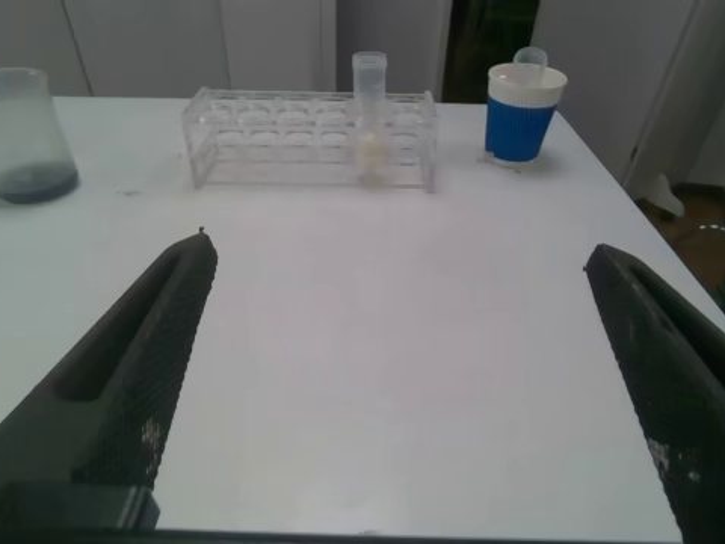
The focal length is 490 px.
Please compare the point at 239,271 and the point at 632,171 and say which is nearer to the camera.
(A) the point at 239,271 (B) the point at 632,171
A
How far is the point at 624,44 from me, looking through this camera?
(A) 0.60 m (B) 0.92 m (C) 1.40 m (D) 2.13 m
C
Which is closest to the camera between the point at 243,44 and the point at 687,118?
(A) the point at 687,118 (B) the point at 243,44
B
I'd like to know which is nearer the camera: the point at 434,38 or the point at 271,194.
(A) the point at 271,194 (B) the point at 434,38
A
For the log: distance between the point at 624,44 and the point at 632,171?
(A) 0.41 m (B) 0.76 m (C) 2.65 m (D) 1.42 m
A
